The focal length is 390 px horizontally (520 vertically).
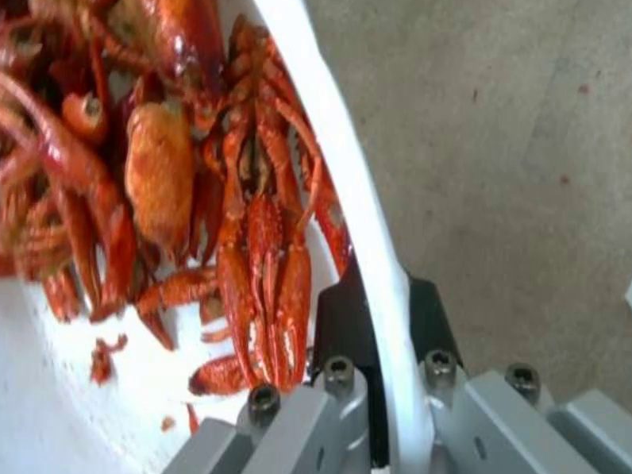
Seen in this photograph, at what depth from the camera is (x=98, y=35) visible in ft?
0.503

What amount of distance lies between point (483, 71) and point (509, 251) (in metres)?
0.245

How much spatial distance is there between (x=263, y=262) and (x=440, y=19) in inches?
24.52

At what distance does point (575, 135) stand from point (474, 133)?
6.48 inches

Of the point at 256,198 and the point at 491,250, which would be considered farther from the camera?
the point at 491,250

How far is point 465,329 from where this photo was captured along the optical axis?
0.728 m

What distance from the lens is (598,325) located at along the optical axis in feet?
2.205

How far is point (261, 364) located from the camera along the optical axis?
16.0 cm

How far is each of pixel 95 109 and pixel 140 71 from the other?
0.072ft

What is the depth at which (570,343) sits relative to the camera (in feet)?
2.257

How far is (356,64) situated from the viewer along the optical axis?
705 millimetres

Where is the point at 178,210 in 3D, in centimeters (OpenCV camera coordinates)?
(-5.3, -0.8, 15.4)

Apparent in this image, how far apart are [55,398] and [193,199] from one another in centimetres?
12.2

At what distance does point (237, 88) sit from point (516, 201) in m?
0.649

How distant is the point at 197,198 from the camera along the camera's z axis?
0.521ft

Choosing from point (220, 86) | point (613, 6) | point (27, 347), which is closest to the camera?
point (220, 86)

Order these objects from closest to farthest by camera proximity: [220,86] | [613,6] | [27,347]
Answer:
1. [220,86]
2. [27,347]
3. [613,6]

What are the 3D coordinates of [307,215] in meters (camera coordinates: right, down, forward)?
(-0.003, -0.006, 0.156)

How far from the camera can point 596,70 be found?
61.0 centimetres

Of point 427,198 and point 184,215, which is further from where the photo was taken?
point 427,198

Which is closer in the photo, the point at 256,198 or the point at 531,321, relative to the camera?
the point at 256,198

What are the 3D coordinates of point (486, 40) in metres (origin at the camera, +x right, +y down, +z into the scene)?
(0.290, -0.251, 0.643)

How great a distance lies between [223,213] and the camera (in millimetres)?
161
